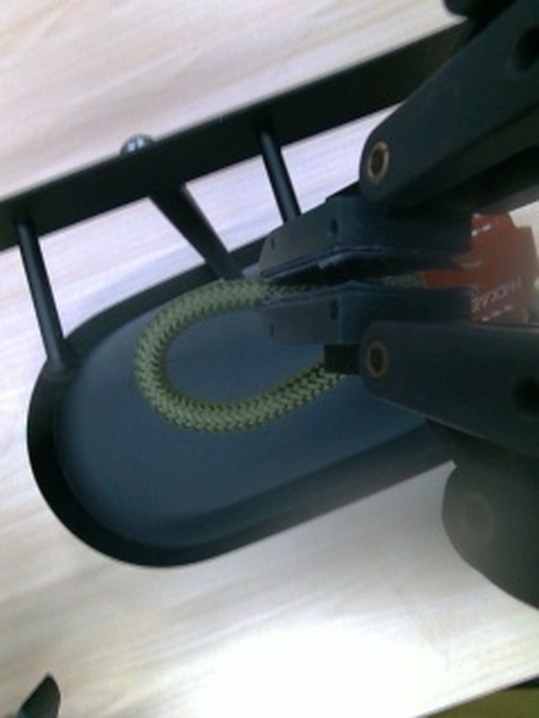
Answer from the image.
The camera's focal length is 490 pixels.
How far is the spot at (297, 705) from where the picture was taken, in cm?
29.7 centimetres.
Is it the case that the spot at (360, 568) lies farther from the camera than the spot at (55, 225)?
Yep.
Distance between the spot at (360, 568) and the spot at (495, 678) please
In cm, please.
9.8 centimetres.
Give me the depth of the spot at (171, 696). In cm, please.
30.1 centimetres.
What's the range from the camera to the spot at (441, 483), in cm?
29.3 centimetres.
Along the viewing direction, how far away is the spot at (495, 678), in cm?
29.0 centimetres.
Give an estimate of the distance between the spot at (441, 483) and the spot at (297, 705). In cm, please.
15.6 centimetres.
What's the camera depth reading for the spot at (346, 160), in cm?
30.2 centimetres.
